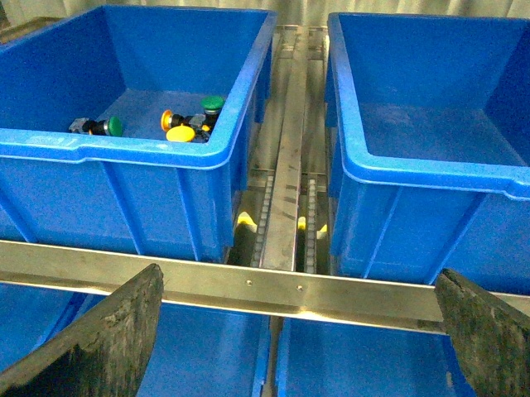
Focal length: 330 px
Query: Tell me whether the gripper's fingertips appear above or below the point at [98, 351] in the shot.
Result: above
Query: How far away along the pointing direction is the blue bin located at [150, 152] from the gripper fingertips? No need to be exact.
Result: roughly 17 centimeters
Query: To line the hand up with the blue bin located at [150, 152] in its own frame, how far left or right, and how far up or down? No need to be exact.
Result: 10 centimeters left, 3 centimeters down
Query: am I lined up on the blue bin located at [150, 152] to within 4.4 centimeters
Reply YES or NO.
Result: NO
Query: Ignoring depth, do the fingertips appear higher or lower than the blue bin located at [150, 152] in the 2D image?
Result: lower
